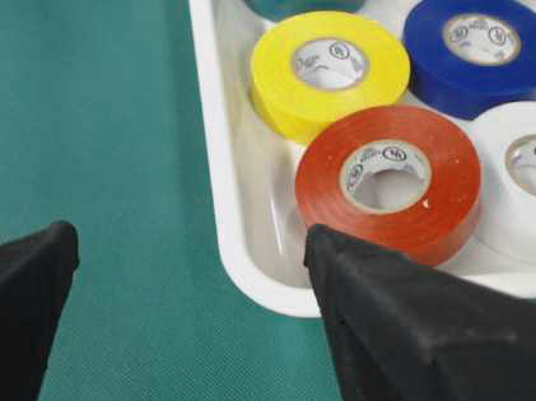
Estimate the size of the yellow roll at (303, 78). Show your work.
Real size ≈ 7.7 cm
Edges: (254, 102), (394, 35)
Size in the image = √((394 − 254)² + (102 − 35)²) = 155 px
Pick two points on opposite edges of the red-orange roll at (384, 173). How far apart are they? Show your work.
Real size ≈ 7.4 cm
Edges: (308, 148), (478, 204)
Size in the image = √((478 − 308)² + (204 − 148)²) = 179 px
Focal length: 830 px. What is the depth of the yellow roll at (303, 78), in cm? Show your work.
Distance = focal length × real size ÷ size in the image = 830 × 7.7 ÷ 155 = 41.2 cm
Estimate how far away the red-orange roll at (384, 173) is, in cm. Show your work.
Distance = focal length × real size ÷ size in the image = 830 × 7.4 ÷ 179 = 34.3 cm
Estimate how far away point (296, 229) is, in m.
0.353
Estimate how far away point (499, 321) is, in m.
0.097
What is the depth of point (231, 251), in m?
0.298
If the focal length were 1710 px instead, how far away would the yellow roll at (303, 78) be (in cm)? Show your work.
Distance = focal length × real size ÷ size in the image = 1710 × 7.7 ÷ 155 = 84.9 cm
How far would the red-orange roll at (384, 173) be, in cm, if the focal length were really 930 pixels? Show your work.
Distance = focal length × real size ÷ size in the image = 930 × 7.4 ÷ 179 = 38.4 cm
